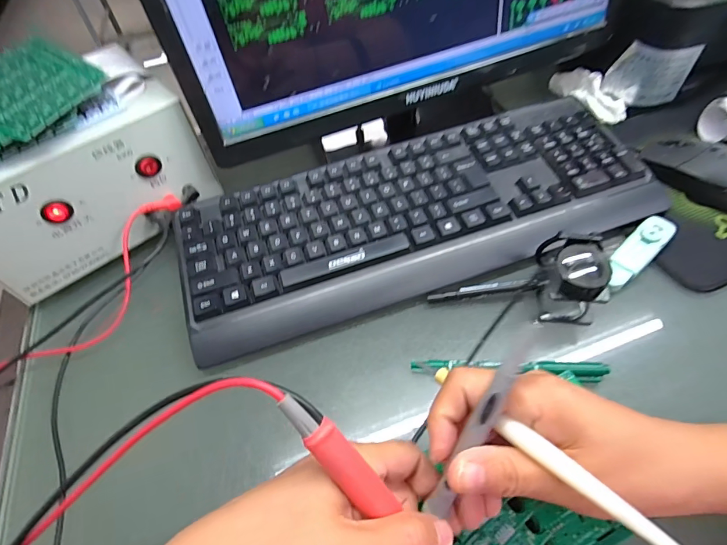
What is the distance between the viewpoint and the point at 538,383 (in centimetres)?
19.6

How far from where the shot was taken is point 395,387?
1.012 ft

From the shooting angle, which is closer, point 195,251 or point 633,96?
point 195,251

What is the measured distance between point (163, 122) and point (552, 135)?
0.363 m

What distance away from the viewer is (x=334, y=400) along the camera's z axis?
0.302 metres

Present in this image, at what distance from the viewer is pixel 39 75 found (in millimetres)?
337

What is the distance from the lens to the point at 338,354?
322 mm

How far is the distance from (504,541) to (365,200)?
27.2 cm

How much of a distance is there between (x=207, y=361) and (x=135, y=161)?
0.185m

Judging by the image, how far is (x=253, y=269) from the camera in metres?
0.342

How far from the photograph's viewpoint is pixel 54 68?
0.345 meters

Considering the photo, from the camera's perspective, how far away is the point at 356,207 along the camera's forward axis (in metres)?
0.370

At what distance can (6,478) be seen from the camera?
0.290 meters

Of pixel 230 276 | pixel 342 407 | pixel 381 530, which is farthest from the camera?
pixel 230 276

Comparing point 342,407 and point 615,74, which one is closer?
point 342,407

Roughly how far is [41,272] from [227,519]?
0.308 metres

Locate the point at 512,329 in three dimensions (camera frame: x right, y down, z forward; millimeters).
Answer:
(120, 46, 328)

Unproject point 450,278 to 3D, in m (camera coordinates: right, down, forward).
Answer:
(0.074, 0.005, 0.347)

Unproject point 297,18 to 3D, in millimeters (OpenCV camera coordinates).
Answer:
(-53, -204, 327)

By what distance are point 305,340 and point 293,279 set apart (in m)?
0.051

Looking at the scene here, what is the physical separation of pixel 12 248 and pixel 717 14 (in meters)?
0.663

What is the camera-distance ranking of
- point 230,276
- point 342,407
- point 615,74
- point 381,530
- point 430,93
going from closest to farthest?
1. point 381,530
2. point 342,407
3. point 230,276
4. point 430,93
5. point 615,74

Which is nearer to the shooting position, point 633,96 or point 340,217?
point 340,217
